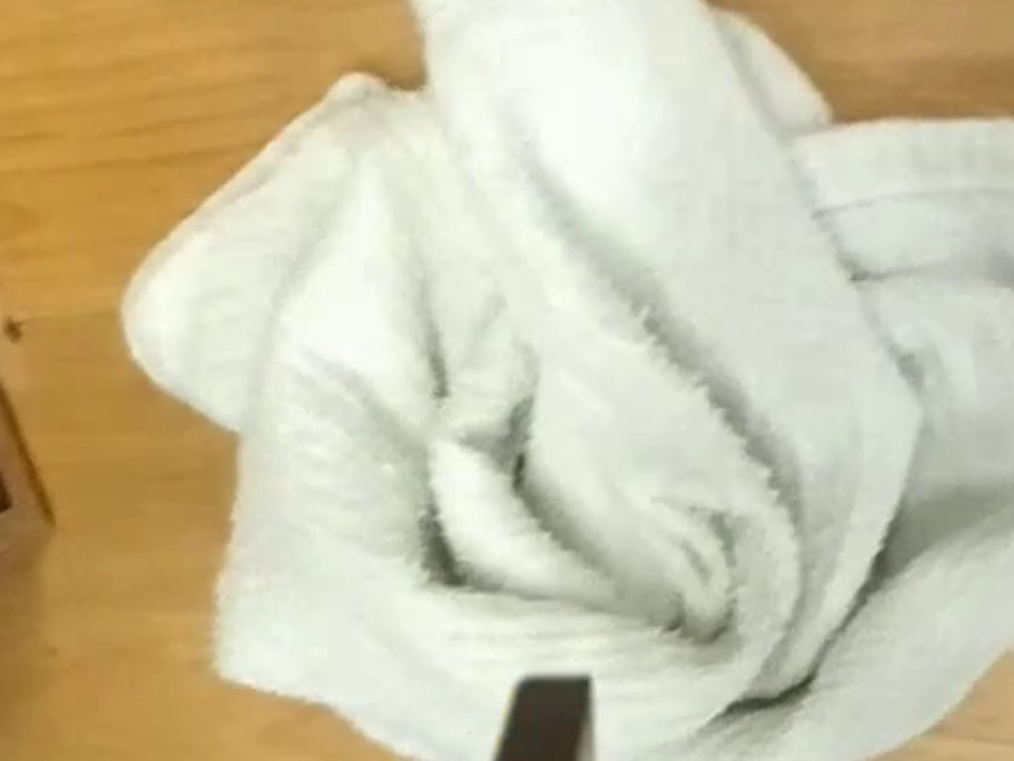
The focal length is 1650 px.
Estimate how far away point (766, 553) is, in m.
0.333
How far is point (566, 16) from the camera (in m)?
0.314
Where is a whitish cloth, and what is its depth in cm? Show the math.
Pixel: (656, 346)
Endpoints: (316, 102), (989, 672)
Span in the image = sqrt((989 - 316)^2 + (672 - 102)^2) = 882 px
Actual span: about 18.7 cm
Distance = focal length * actual span / span in the image = 1650 * 18.7 / 882 = 35.0 cm
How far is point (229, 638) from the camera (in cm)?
36.1
